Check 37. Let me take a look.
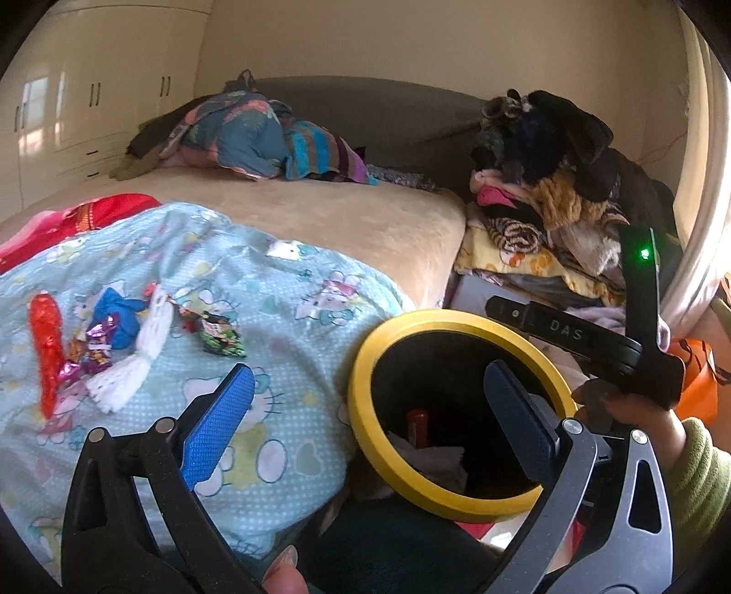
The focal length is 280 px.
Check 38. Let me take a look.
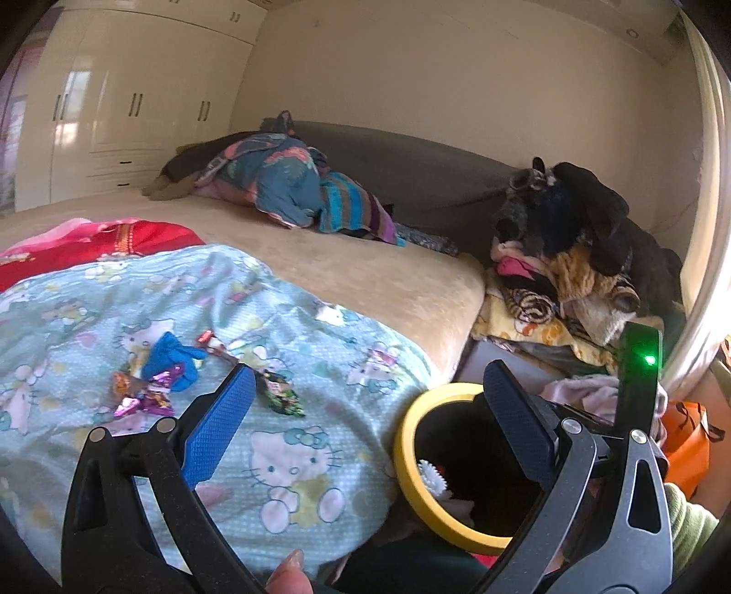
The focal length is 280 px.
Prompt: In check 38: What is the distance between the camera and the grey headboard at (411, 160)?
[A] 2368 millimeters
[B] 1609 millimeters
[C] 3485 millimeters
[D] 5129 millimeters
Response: B

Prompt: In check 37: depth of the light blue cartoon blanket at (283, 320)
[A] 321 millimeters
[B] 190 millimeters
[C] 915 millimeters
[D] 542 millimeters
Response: A

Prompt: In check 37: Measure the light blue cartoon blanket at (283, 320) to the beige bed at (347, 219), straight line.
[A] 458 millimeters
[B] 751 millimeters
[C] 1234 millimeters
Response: A

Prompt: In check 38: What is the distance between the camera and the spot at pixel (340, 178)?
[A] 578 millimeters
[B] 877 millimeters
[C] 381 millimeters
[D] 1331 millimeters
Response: D

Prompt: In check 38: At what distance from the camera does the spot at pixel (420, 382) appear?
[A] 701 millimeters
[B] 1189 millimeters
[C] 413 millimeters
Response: C

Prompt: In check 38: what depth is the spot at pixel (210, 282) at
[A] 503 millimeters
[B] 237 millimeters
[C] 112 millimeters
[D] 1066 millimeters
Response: A

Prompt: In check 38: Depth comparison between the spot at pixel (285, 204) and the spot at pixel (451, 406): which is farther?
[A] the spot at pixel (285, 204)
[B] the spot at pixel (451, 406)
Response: A

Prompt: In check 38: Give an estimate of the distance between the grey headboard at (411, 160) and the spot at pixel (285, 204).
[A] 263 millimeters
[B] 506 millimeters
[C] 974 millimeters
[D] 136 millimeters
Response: C

